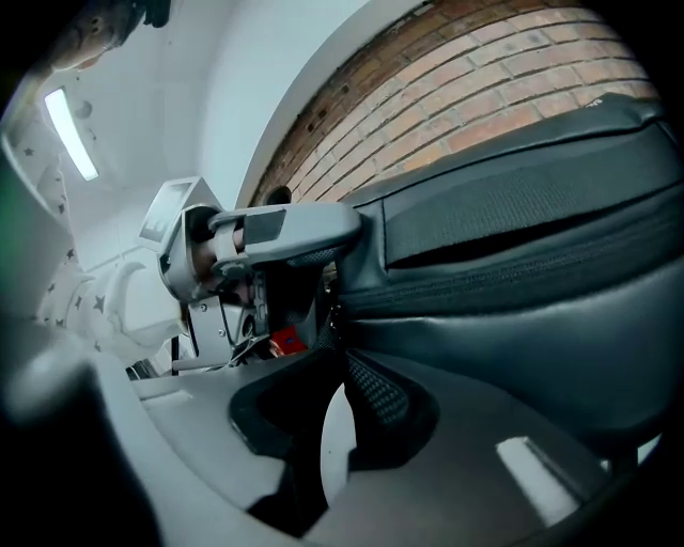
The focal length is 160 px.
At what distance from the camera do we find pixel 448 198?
3.92 inches

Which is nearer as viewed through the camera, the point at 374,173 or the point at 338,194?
the point at 374,173

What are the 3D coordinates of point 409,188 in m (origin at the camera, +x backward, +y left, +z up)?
(-0.118, -0.056, 0.067)

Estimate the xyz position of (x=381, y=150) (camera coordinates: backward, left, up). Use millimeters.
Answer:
(-393, -113, 345)

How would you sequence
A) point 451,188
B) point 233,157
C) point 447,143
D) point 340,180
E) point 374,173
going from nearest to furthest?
1. point 451,188
2. point 447,143
3. point 374,173
4. point 340,180
5. point 233,157

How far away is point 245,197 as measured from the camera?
832 millimetres

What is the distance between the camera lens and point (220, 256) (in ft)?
0.372

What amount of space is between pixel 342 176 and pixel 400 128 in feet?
0.790

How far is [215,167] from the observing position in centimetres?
92.4

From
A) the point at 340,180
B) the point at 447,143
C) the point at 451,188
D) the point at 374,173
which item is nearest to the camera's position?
the point at 451,188

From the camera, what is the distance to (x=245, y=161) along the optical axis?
0.644 m

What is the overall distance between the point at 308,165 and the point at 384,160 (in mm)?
340

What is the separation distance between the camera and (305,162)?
59.3 cm

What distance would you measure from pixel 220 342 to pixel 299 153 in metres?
0.741

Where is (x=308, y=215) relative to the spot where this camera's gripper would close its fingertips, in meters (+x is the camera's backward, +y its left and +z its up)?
(-0.008, 0.018, 0.094)

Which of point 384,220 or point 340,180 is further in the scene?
point 340,180

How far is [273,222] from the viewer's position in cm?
11.3

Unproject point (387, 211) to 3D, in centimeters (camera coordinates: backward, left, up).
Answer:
(-12.0, -3.6, 4.7)

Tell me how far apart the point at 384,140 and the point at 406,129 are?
70mm

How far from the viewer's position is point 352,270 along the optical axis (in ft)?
0.390

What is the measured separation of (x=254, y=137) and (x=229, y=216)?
74.5cm

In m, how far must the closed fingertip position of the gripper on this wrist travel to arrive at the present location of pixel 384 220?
0.098

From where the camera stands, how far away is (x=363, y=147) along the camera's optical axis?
42.2cm

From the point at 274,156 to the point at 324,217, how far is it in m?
0.855

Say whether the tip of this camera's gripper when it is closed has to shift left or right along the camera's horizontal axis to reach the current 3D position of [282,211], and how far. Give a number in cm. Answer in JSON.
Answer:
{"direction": "left", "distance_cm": 3.7}

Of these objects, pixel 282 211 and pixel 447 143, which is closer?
pixel 282 211
